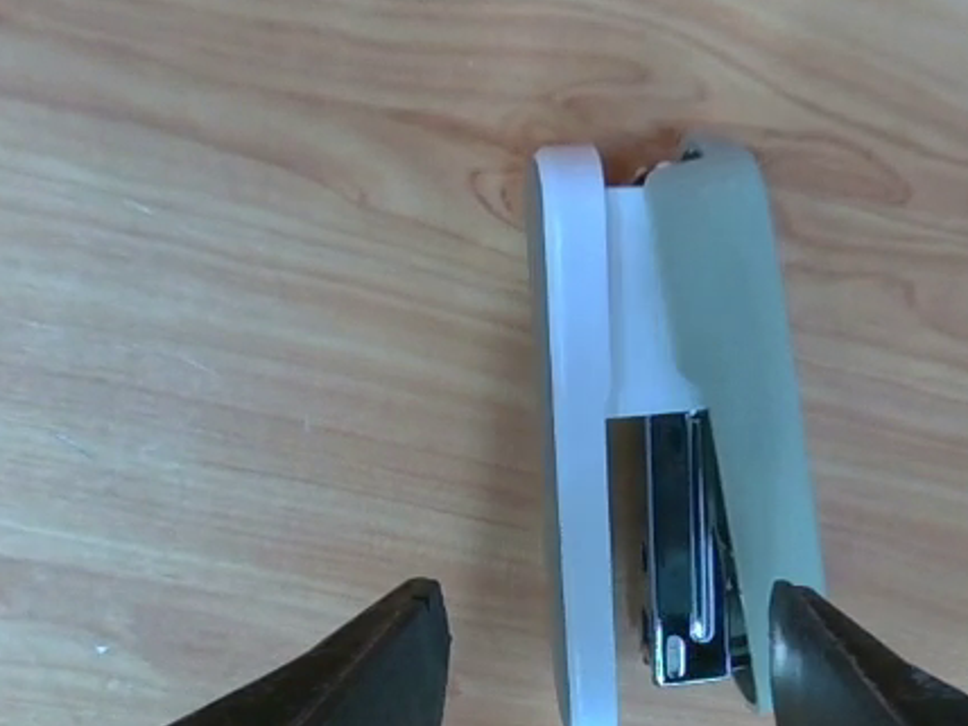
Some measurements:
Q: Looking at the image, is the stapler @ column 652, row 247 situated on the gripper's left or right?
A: right
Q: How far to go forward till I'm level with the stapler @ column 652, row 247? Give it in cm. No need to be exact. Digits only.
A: 5
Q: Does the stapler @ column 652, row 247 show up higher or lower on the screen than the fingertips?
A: higher
